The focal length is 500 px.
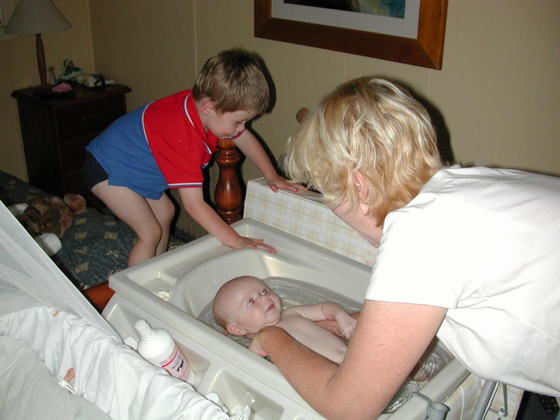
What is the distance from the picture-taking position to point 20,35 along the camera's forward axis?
289 cm

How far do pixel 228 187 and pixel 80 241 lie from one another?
2.63 feet

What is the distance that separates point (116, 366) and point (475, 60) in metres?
1.47

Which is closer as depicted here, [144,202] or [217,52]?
[144,202]

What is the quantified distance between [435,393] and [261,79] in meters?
1.04

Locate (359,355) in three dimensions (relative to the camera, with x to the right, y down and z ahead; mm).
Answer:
(113, 207, 711)

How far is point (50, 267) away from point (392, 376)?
2.09 ft

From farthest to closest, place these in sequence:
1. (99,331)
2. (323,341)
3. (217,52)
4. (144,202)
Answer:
1. (217,52)
2. (144,202)
3. (323,341)
4. (99,331)

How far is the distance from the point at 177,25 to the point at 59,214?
123 centimetres

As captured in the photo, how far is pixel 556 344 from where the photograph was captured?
707mm

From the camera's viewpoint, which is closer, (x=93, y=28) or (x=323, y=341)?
(x=323, y=341)

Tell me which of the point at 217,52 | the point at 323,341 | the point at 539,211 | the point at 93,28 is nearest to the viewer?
the point at 539,211

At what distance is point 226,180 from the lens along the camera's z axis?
1.64m

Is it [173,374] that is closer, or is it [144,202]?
[173,374]

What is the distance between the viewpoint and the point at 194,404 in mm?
783

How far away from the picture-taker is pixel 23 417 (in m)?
0.93

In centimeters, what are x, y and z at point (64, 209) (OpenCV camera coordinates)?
(-91, 0, 211)

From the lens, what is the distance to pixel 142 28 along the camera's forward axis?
2.88m

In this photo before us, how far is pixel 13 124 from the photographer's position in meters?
3.05

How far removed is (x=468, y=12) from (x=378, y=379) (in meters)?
1.39

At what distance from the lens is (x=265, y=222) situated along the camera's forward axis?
1.54m

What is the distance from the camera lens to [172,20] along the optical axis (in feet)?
8.87

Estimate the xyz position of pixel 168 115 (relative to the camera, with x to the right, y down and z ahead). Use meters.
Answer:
(-0.36, -0.30, 1.60)
